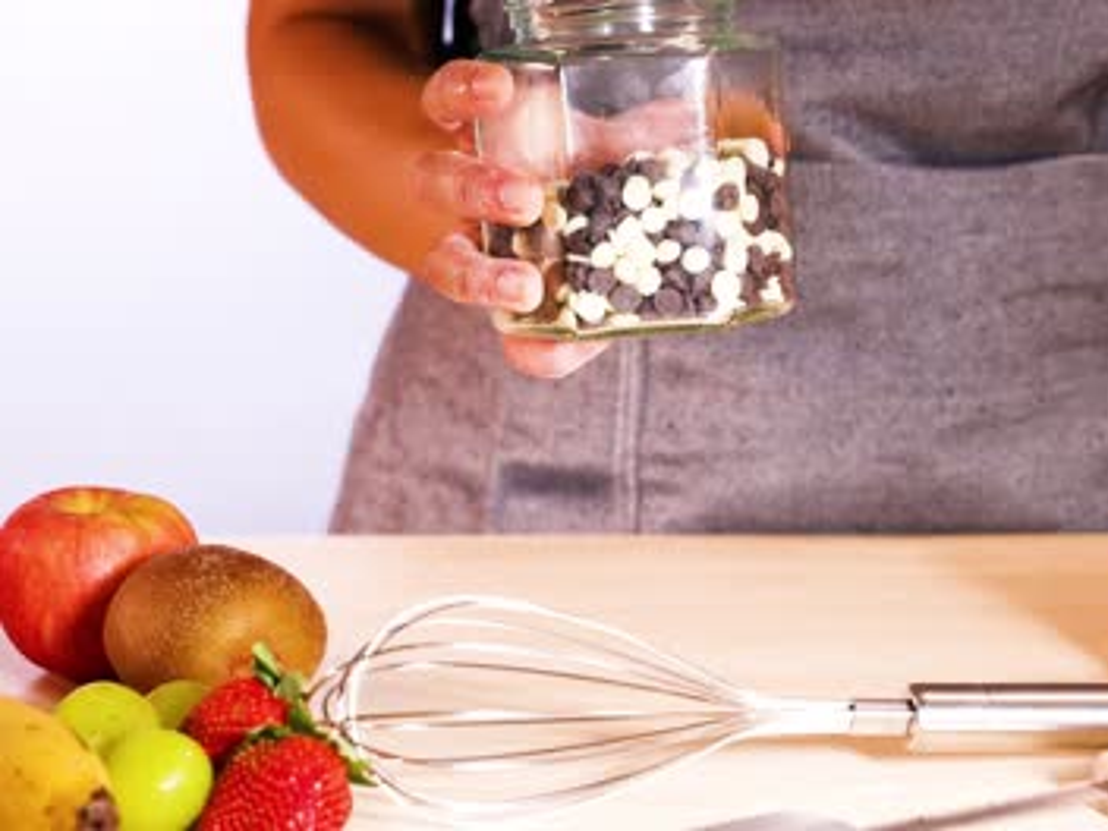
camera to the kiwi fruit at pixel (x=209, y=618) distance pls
110.9 cm from the camera.
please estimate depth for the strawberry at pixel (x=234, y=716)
I'd say 102.7 cm.
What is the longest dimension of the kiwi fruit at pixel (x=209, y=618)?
About 6.1 cm.
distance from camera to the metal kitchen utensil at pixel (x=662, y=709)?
Maybe 112.4 cm.
